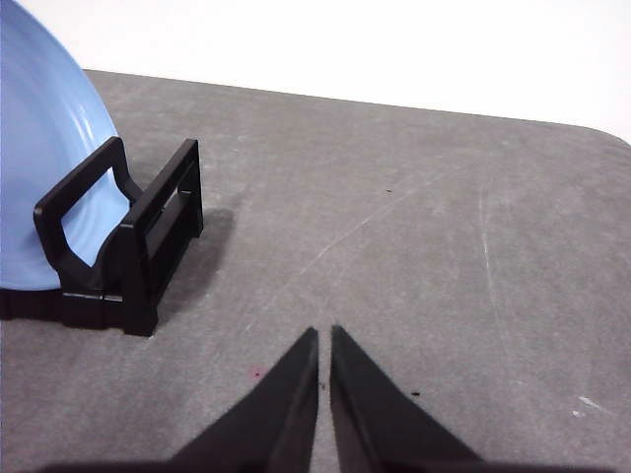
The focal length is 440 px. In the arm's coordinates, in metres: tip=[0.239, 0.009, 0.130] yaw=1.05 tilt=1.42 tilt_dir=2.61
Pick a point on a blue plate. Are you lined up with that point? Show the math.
Blue plate: pixel (55, 118)
Going straight down, the gripper lands: below the picture
Offset right in the picture ≈ -0.197 m
Offset up in the picture ≈ 0.236 m
Picture right, in the arm's axes = (cos(yaw), sin(yaw)) = (cos(1.05), sin(1.05)) = (0.498, 0.867)
Picture up, in the arm's axes = (-sin(yaw), cos(yaw)) = (-0.867, 0.498)
Move = offset right × picture right + offset up × picture up = -0.197 × (0.498, 0.867) + 0.236 × (-0.867, 0.498) = (-0.303, -0.053) m
Target = tip + move = (0.239, 0.009) + (-0.303, -0.053) = (-0.064, -0.044) m
Distance to move = √((-0.303)² + (-0.053)²) = 0.308 m
Lined up (within 0.02 m)? 0.308 ≥ 0.02, so no
